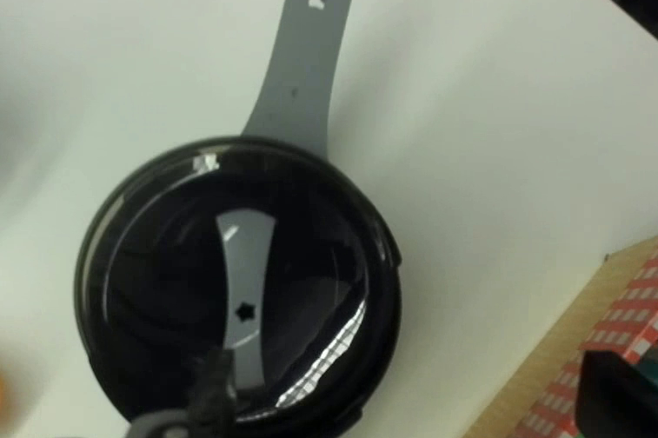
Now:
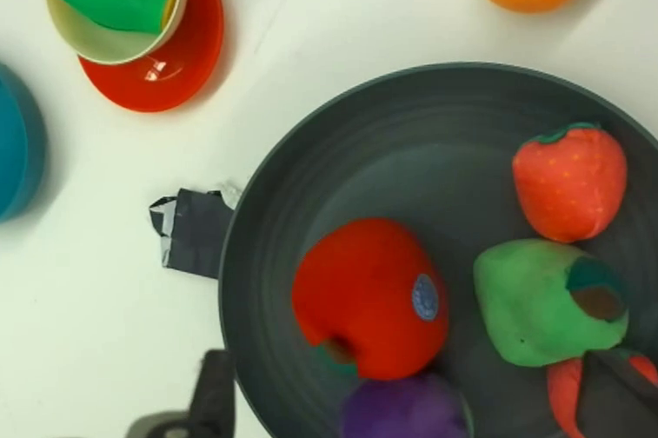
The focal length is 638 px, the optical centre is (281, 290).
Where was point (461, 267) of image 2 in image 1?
out of view
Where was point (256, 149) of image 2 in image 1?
out of view
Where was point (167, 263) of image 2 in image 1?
out of view
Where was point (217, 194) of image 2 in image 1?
out of view
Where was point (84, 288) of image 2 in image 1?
out of view
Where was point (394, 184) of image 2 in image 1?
out of view
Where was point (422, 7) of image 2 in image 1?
out of view
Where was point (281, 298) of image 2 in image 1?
out of view
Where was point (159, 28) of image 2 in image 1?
out of view
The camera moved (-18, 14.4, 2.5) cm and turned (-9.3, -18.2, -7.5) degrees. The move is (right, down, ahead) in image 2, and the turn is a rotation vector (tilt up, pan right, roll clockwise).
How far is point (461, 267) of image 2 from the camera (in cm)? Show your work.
In image 1: out of view, so can't triangulate
Depth ≈ 35.5 cm
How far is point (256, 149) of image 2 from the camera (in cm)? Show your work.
In image 1: out of view, so can't triangulate
Depth ≈ 37.3 cm
